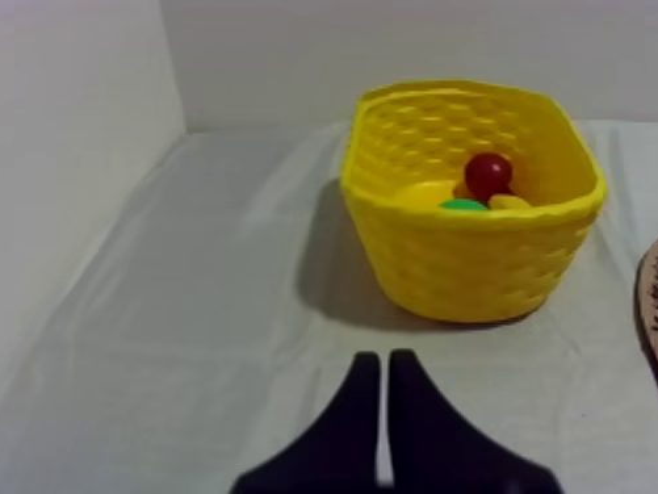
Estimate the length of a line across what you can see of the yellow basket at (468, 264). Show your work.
True span ≈ 16.5 cm
Edges: (346, 201), (602, 201)
Span in the image = 602 - 346 = 256 px
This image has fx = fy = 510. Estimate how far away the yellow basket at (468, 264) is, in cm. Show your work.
Depth = focal length * true span / span in the image = 510 * 16.5 / 256 = 32.9 cm
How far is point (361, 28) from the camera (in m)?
0.611
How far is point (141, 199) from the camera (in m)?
0.582
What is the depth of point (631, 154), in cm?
55.2
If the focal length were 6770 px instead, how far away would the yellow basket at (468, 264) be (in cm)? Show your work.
Depth = focal length * true span / span in the image = 6770 * 16.5 / 256 = 436.3 cm
